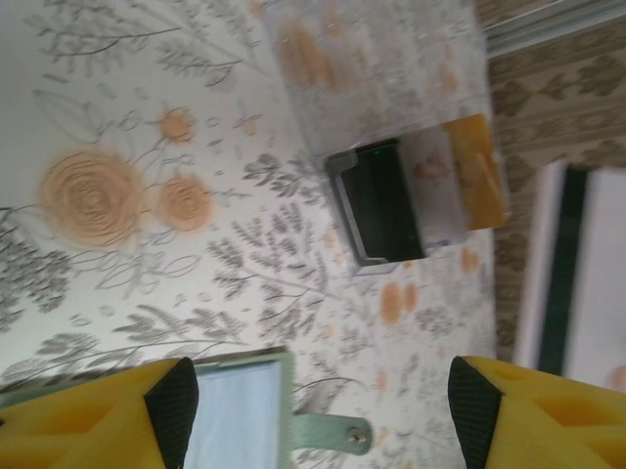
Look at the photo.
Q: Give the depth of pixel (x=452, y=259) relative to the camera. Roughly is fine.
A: about 0.48 m
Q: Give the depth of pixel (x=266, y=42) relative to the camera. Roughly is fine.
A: about 0.24 m
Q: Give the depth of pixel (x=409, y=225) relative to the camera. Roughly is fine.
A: about 0.27 m
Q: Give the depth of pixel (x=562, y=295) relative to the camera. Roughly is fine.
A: about 0.13 m
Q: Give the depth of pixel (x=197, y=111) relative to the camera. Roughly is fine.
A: about 0.20 m
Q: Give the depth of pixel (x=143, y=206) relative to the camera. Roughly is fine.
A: about 0.17 m
